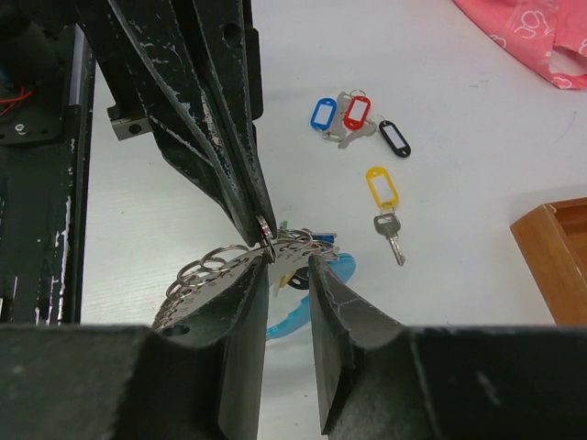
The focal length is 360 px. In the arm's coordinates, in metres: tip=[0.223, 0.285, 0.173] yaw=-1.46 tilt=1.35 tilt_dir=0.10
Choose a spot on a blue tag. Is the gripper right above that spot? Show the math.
Blue tag: pixel (325, 110)
Where the gripper would land: (287, 271)
Error right in the image ≈ 0.049 m
Error up in the image ≈ 0.235 m
Image right, in the arm's axes = (cos(yaw), sin(yaw)) = (cos(-1.46), sin(-1.46)) = (0.111, -0.994)
Image up, in the arm's axes = (-sin(yaw), cos(yaw)) = (0.994, 0.111)
Move = error right × image right + error up × image up = 0.049 × (0.111, -0.994) + 0.235 × (0.994, 0.111) = (0.239, -0.023) m
New position = tip + move = (0.223, 0.285) + (0.239, -0.023) = (0.462, 0.262) m
Distance to move = √(0.239² + (-0.023)²) = 0.240 m
Lined up (within 0.02 m)? 0.240 ≥ 0.02, so no
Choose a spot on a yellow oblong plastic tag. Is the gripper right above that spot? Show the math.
Yellow oblong plastic tag: pixel (386, 196)
Where the gripper would land: (287, 271)
Error right in the image ≈ 0.106 m
Error up in the image ≈ 0.128 m
Image right, in the arm's axes = (cos(yaw), sin(yaw)) = (cos(-1.46), sin(-1.46)) = (0.111, -0.994)
Image up, in the arm's axes = (-sin(yaw), cos(yaw)) = (0.994, 0.111)
Move = error right × image right + error up × image up = 0.106 × (0.111, -0.994) + 0.128 × (0.994, 0.111) = (0.139, -0.091) m
New position = tip + move = (0.223, 0.285) + (0.139, -0.091) = (0.362, 0.194) m
Distance to move = √(0.139² + (-0.091)²) = 0.166 m
Lined up (within 0.02 m)? 0.166 ≥ 0.02, so no
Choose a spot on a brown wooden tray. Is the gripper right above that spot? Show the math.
Brown wooden tray: pixel (551, 233)
Where the gripper would land: (287, 271)
Error right in the image ≈ 0.230 m
Error up in the image ≈ 0.073 m
Image right, in the arm's axes = (cos(yaw), sin(yaw)) = (cos(-1.46), sin(-1.46)) = (0.111, -0.994)
Image up, in the arm's axes = (-sin(yaw), cos(yaw)) = (0.994, 0.111)
Move = error right × image right + error up × image up = 0.230 × (0.111, -0.994) + 0.073 × (0.994, 0.111) = (0.098, -0.221) m
New position = tip + move = (0.223, 0.285) + (0.098, -0.221) = (0.321, 0.064) m
Distance to move = √(0.098² + (-0.221)²) = 0.242 m
Lined up (within 0.02 m)? 0.242 ≥ 0.02, so no
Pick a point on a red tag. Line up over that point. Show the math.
Red tag: pixel (358, 112)
Where the gripper would land: (287, 271)
Error right in the image ≈ 0.087 m
Error up in the image ≈ 0.235 m
Image right, in the arm's axes = (cos(yaw), sin(yaw)) = (cos(-1.46), sin(-1.46)) = (0.111, -0.994)
Image up, in the arm's axes = (-sin(yaw), cos(yaw)) = (0.994, 0.111)
Move = error right × image right + error up × image up = 0.087 × (0.111, -0.994) + 0.235 × (0.994, 0.111) = (0.243, -0.060) m
New position = tip + move = (0.223, 0.285) + (0.243, -0.060) = (0.466, 0.225) m
Distance to move = √(0.243² + (-0.060)²) = 0.250 m
Lined up before moving (within 0.02 m)? 0.250 ≥ 0.02, so no
